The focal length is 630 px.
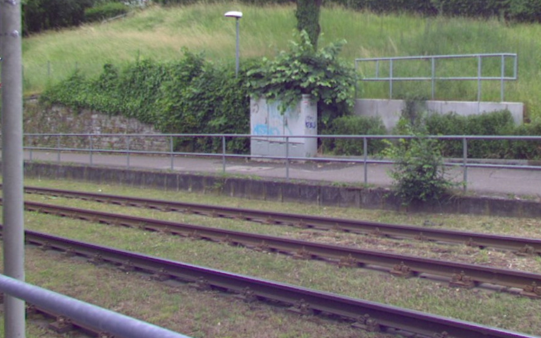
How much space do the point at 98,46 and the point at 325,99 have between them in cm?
1613

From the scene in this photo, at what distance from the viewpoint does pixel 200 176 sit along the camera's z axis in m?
14.4

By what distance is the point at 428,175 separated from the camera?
997 centimetres

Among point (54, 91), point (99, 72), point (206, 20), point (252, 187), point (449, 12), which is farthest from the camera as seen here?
point (206, 20)

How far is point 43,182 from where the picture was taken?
54.9 feet

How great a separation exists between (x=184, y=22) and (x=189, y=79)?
17.6 m

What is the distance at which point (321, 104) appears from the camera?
15.9 m

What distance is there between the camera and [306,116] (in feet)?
51.4

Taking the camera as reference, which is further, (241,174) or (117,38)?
(117,38)

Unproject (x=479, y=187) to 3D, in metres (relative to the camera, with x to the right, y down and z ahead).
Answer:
(3.26, 0.28, 9.65)

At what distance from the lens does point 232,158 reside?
16.5 m

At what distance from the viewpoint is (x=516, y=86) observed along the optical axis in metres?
13.8

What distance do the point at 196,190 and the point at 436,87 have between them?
19.8ft

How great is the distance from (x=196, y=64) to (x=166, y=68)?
4.96 feet

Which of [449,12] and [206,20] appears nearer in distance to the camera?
[449,12]

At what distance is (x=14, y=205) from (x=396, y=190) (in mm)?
7865

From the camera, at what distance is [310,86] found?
15.7 m

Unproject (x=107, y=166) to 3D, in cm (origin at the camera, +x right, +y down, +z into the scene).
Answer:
(-433, -10, 1744)

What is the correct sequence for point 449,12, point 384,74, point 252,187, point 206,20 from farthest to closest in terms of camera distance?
1. point 206,20
2. point 449,12
3. point 384,74
4. point 252,187

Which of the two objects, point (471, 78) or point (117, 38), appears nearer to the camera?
point (471, 78)

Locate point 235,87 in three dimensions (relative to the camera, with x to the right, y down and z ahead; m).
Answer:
(-0.94, -2.18, 17.23)

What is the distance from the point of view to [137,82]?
71.5ft

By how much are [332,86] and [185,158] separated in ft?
15.2
